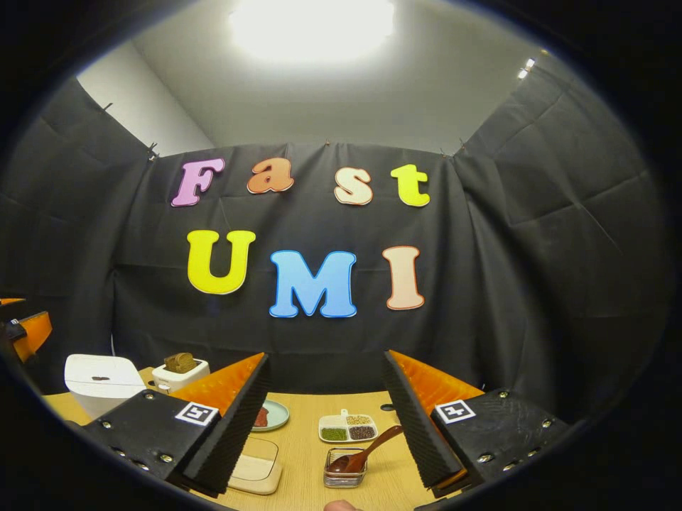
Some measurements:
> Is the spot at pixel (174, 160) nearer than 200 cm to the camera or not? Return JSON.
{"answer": true}
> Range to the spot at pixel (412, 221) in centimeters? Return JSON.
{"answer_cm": 109.8}
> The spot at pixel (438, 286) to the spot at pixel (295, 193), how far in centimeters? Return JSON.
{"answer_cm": 85.0}
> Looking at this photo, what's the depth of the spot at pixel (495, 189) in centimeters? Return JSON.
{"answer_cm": 86.8}
